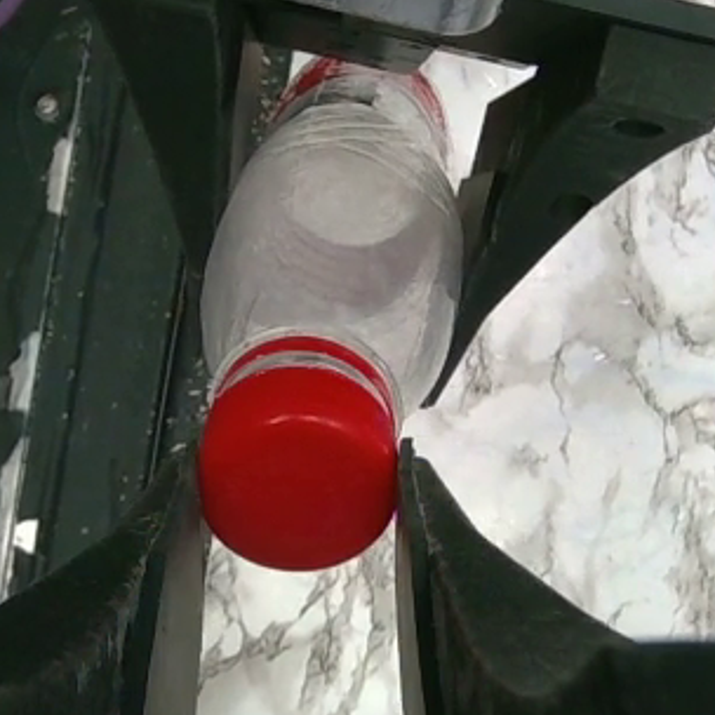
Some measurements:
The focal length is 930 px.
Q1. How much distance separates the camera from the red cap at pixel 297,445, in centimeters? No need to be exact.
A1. about 13 cm

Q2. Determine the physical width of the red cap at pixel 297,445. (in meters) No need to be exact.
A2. about 0.03 m

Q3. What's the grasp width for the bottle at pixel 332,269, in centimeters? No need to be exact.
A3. about 5 cm

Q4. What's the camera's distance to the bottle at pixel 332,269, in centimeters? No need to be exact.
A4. about 17 cm

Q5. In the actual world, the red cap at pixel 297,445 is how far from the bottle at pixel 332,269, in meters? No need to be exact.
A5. about 0.05 m

